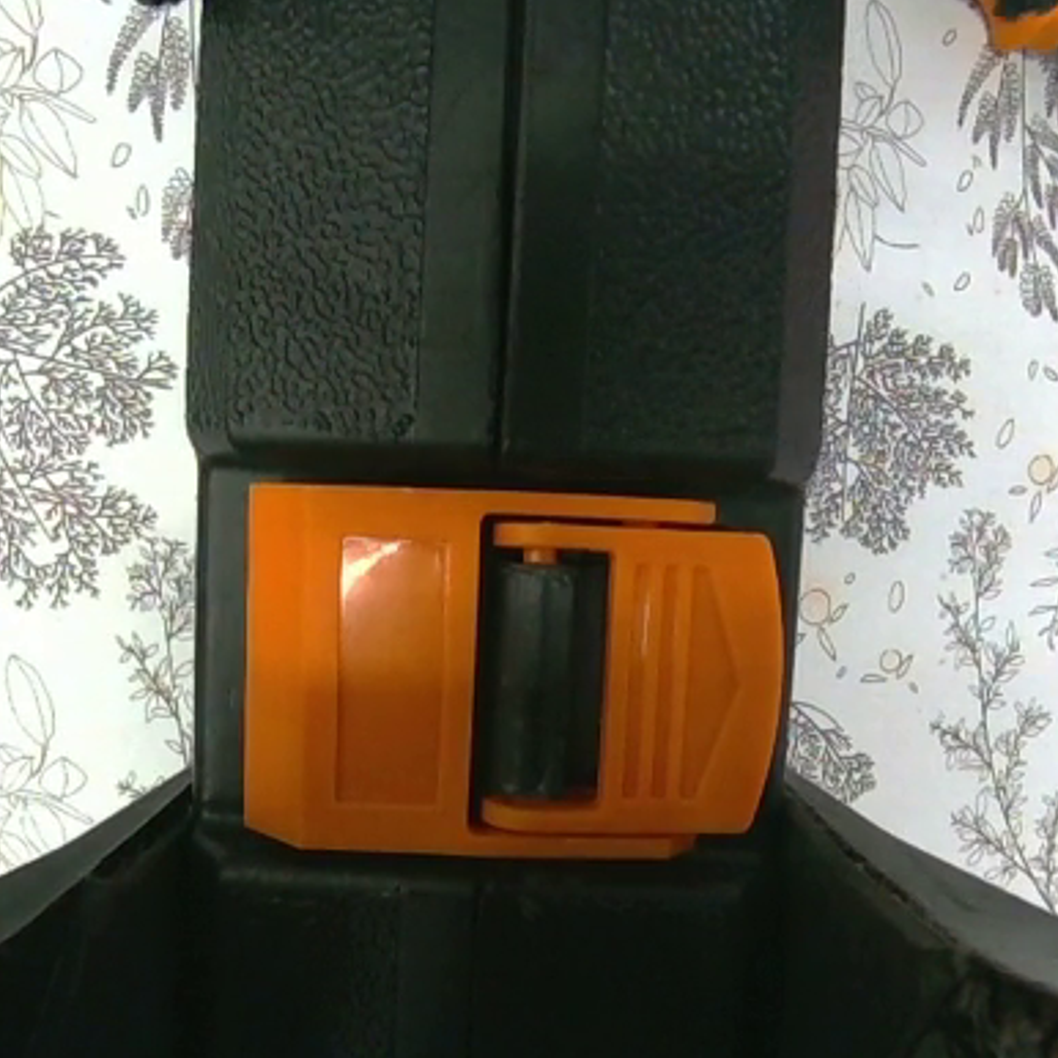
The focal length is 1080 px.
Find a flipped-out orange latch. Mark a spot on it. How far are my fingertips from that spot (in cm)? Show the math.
Where the fingertips would meet: pixel (484, 777), depth ≈ 14.9 cm
Flipped-out orange latch: pixel (365, 700), depth ≈ 10.7 cm
Forward = object depth - fingertip depth = 10.7 - 14.9 = -4.2 cm
Right of the fingertips ≈ -1.2 cm
Down from the fingertips ≈ -1.3 cm
Straight-line distance = sqrt(forward^2 + right^2 + down^2) = sqrt((-4.2)^2 + (-1.2)^2 + (-1.3)^2) = 4.6 cm
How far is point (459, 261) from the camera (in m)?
0.105
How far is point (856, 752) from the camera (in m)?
0.275
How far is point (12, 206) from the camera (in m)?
0.227
